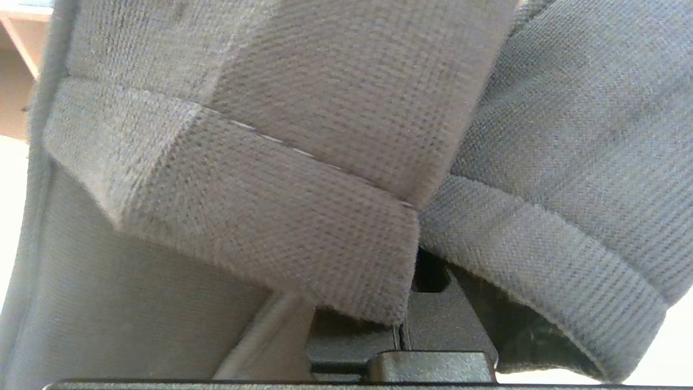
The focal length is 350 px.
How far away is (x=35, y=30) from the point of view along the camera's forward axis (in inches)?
30.47
